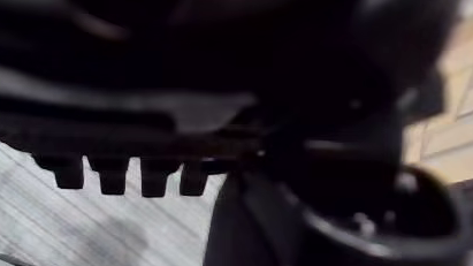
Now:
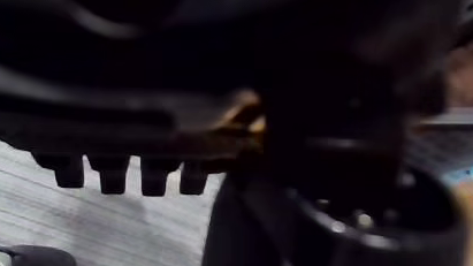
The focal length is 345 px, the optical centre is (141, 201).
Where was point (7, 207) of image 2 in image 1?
[55, 232]
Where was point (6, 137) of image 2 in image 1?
on the gripper
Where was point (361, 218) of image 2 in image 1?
on the gripper
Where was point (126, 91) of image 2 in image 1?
on the gripper
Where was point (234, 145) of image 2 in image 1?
on the gripper
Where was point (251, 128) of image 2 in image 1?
on the gripper
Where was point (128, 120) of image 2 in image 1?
on the gripper
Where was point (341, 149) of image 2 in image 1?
on the gripper
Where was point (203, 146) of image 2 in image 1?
on the gripper
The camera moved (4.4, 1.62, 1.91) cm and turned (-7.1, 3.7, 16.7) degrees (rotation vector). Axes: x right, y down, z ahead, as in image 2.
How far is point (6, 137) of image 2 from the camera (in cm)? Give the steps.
In image 1: it moves with the camera, so can't triangulate
Estimated depth ≈ 7.3 cm
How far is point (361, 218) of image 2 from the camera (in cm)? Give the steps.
In image 1: it moves with the camera, so can't triangulate
Estimated depth ≈ 4.6 cm
